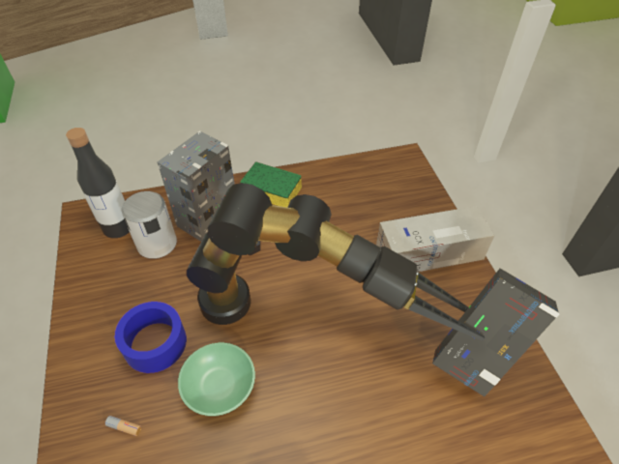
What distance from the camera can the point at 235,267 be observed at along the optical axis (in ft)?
2.468

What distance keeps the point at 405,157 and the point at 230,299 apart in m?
0.534

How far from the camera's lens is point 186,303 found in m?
0.855

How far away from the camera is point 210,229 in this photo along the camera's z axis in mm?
637

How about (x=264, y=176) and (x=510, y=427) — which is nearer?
(x=510, y=427)

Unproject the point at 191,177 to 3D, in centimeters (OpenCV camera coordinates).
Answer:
(-19.8, -9.1, 82.1)

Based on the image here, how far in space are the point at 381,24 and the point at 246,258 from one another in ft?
6.775

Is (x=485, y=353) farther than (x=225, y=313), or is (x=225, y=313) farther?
(x=225, y=313)

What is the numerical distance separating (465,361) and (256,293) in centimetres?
36.5

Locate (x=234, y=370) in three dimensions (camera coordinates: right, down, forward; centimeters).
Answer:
(-11.8, 21.8, 77.0)

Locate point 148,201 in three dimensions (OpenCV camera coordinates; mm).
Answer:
(-282, -53, 860)

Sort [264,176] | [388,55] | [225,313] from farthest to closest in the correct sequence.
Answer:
[388,55], [264,176], [225,313]

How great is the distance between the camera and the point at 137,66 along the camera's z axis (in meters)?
2.517

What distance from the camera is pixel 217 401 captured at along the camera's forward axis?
739 mm

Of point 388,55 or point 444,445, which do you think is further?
point 388,55

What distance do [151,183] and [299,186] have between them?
1132 mm

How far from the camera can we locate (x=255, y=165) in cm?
103.0

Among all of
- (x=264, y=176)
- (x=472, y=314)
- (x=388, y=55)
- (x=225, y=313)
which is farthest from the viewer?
(x=388, y=55)

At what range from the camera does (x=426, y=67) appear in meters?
2.518

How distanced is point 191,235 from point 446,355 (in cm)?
52.1

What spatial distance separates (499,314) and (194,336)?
476mm

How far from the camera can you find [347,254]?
684mm

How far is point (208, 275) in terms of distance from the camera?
2.377 ft
